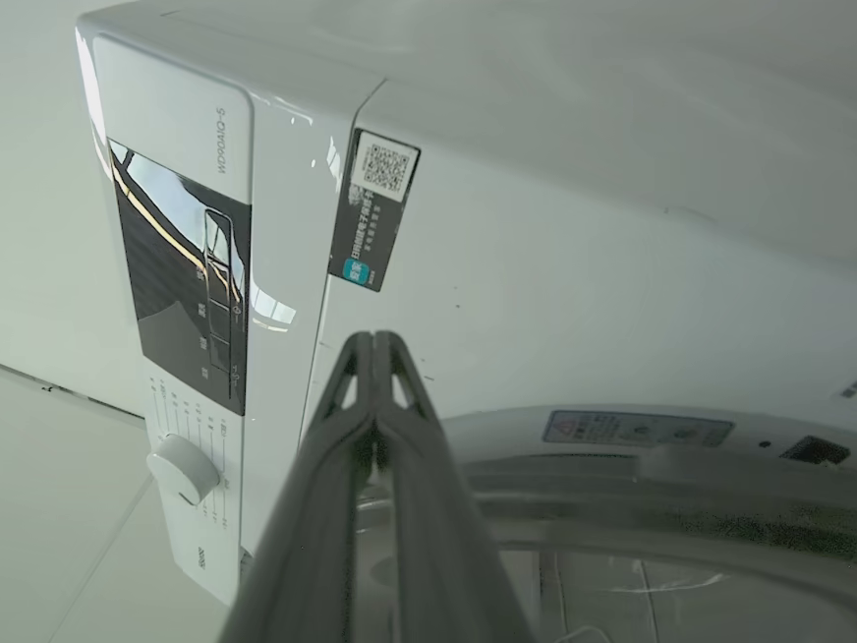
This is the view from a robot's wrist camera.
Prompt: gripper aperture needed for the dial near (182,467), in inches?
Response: approximately 2.1 inches

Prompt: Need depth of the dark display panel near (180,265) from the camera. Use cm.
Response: approximately 26.3 centimeters

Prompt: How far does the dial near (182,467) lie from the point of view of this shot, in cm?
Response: approximately 36.1 centimeters

